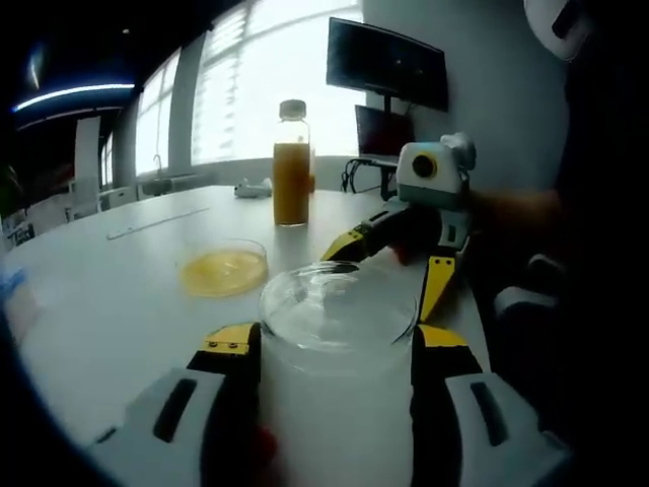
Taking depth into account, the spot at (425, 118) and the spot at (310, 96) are 2.6 ft apart.
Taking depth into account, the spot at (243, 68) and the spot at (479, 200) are 6.9 ft apart.
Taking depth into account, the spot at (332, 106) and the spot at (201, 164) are 5.0 ft apart.
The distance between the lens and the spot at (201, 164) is 6.1 ft.
